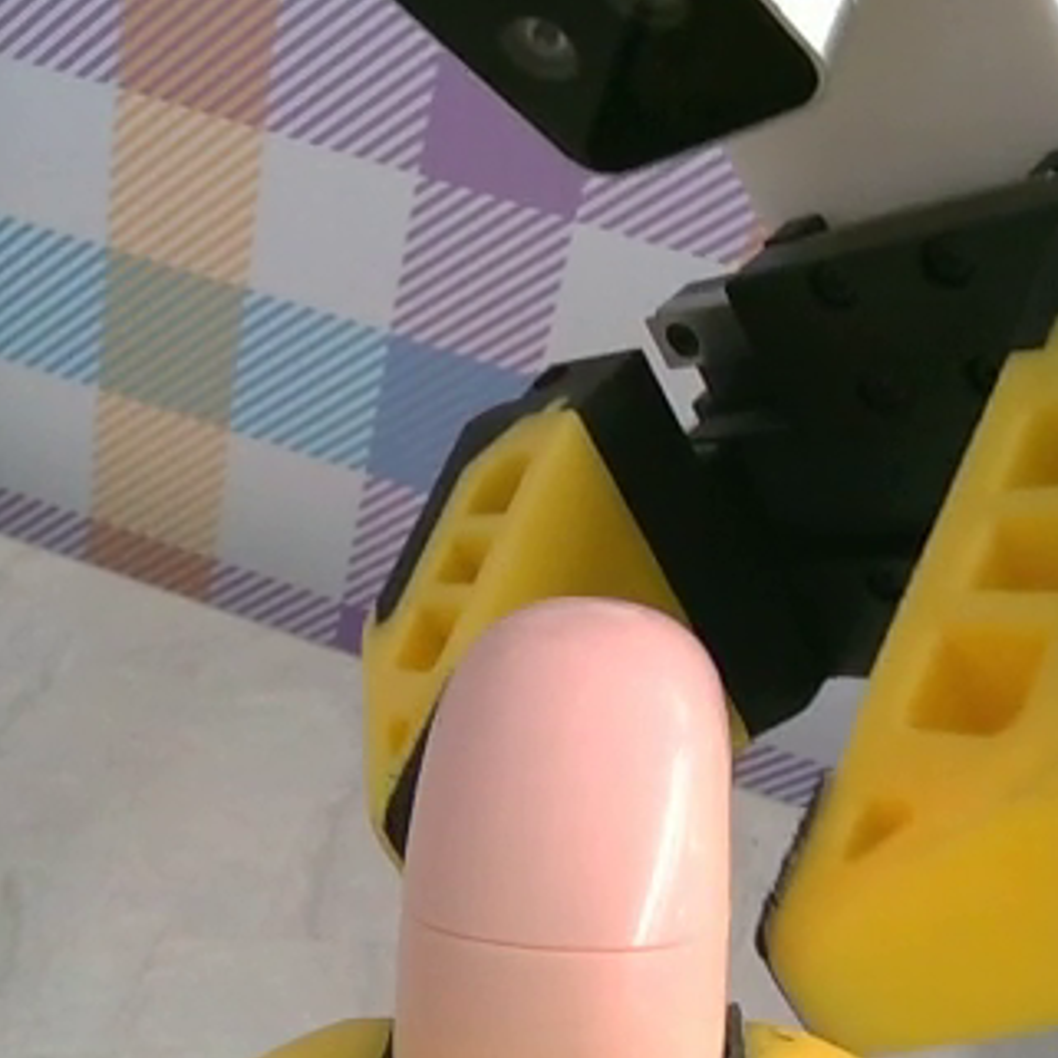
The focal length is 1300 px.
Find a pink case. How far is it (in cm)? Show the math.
Pixel: (561, 934)
Edge pixels: (399, 950), (728, 969)
Apparent size = sqrt((728 - 399)^2 + (969 - 950)^2) = 330 px
Real size ≈ 2.0 cm
Depth = focal length * real size / apparent size = 1300 * 2.0 / 330 = 7.9 cm
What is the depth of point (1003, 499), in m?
0.114
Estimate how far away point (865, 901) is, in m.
0.103
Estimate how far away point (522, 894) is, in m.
0.073
